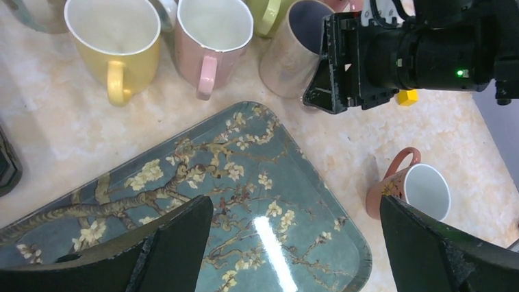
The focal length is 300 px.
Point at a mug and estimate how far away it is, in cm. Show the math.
Pixel: (416, 184)
Edge pixels: (379, 182), (447, 185)
Span in the image = sqrt((447 - 379)^2 + (185 - 182)^2) = 68 px
Physical span ≈ 9.1 cm
Depth = focal length * physical span / span in the image = 300 * 9.1 / 68 = 40.1 cm
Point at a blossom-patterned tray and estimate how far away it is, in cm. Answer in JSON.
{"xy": [285, 273], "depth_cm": 38.2}
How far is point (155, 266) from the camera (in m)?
0.089
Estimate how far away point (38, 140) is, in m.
0.319
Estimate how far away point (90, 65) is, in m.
0.302
